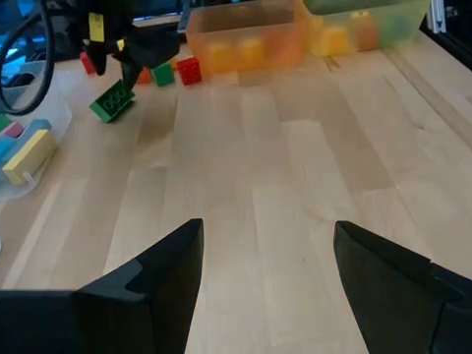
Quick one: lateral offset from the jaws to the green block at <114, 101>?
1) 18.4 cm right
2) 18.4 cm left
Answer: 2
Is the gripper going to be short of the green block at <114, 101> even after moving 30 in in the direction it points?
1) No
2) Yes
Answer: 1
